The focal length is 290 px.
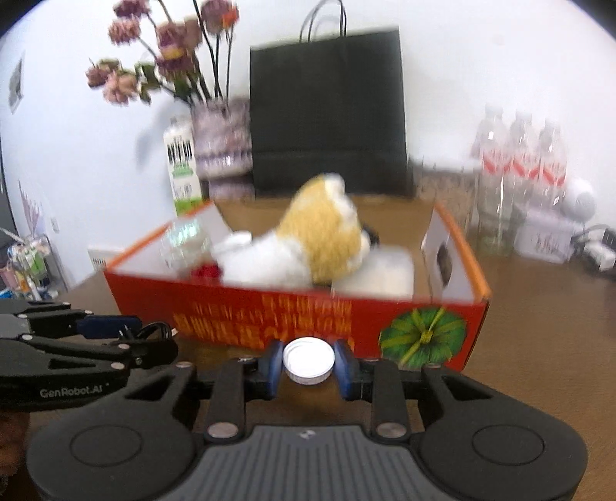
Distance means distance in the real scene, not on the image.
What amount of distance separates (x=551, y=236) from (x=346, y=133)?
0.36 meters

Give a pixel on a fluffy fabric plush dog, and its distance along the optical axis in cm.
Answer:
[320, 239], 18.6 cm

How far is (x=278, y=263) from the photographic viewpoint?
196 millimetres

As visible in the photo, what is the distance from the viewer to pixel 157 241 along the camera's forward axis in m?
0.31

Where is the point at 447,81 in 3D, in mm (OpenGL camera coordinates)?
(248, 353, -378)

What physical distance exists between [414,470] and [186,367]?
7.4 centimetres

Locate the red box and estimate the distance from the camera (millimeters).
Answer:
(270,320), 199 millimeters

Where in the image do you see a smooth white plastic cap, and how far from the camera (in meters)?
[308,358], 0.121 meters

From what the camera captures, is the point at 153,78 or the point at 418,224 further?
the point at 153,78

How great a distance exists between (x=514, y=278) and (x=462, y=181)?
0.17m

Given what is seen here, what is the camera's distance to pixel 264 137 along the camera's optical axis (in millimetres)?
437

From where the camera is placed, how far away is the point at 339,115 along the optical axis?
0.39m

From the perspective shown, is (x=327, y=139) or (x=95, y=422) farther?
(x=327, y=139)

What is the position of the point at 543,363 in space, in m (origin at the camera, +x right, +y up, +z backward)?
(0.207, -0.075, -0.181)

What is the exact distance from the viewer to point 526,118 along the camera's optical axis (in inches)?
12.98

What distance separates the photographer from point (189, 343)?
243 millimetres

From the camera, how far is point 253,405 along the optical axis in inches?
7.33

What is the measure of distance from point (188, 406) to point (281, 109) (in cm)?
45.8

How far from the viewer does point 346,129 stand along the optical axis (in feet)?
1.29

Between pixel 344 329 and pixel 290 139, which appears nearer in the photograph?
pixel 344 329
